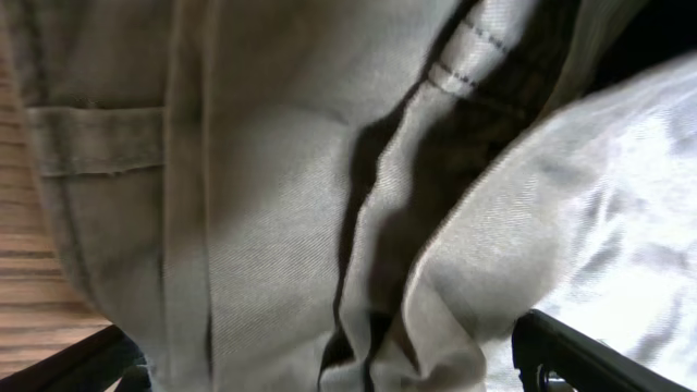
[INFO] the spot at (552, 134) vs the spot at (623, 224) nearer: the spot at (552, 134)
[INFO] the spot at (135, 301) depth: 3.2 inches
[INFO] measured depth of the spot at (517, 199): 3.3 inches
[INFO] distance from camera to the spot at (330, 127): 3.1 inches
